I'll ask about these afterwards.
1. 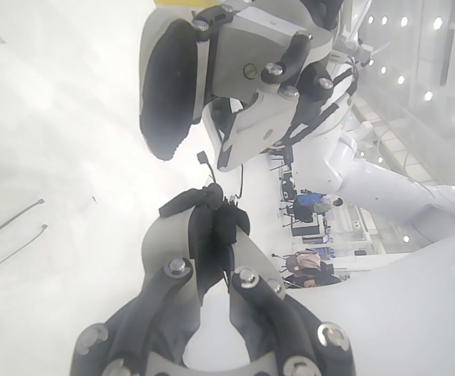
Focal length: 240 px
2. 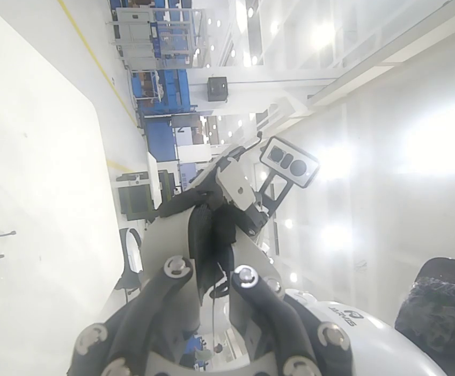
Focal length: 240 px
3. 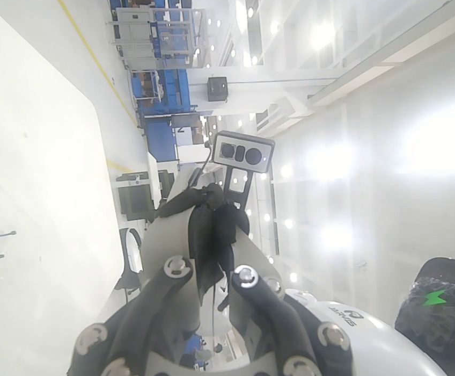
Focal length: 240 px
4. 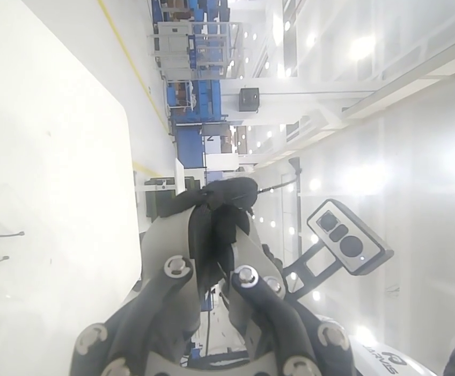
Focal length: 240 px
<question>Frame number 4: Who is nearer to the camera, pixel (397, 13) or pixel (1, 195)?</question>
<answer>pixel (1, 195)</answer>
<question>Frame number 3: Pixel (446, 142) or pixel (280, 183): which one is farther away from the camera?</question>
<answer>pixel (280, 183)</answer>
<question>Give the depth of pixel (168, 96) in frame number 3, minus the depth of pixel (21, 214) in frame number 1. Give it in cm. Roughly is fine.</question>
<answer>539 cm</answer>
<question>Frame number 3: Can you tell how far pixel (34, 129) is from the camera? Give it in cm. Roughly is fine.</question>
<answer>40 cm</answer>
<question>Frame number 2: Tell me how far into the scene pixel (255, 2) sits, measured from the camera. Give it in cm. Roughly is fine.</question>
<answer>610 cm</answer>
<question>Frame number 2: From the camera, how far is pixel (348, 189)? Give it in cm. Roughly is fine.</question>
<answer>402 cm</answer>
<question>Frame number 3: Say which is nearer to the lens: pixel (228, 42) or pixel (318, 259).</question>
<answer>pixel (318, 259)</answer>
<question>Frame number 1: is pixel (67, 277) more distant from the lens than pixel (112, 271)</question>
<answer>no</answer>
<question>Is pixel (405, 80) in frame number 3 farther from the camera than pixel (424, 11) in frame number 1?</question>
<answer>no</answer>
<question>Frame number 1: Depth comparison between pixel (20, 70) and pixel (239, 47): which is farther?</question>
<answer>pixel (20, 70)</answer>
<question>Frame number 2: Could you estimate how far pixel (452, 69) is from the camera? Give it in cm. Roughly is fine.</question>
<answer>262 cm</answer>
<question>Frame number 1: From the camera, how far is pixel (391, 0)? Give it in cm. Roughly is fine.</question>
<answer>573 cm</answer>
